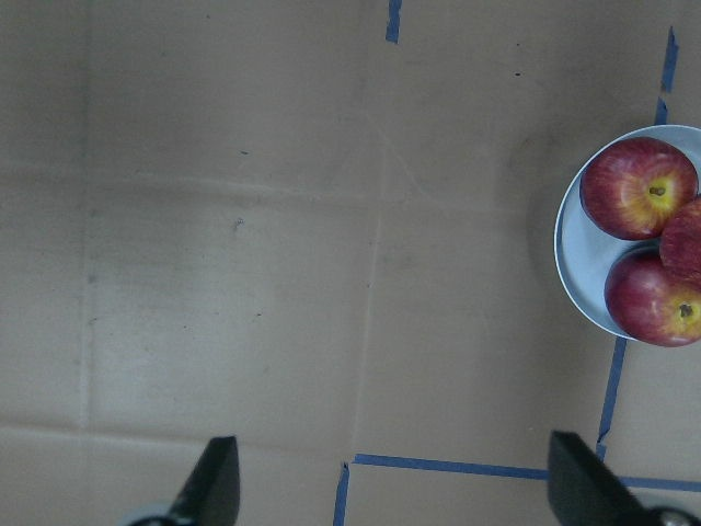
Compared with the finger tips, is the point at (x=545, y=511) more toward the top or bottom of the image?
bottom

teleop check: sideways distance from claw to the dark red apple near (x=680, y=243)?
right: 21.8 cm

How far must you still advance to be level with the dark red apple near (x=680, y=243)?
about 20.7 cm

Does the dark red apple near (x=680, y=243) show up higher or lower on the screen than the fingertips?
higher

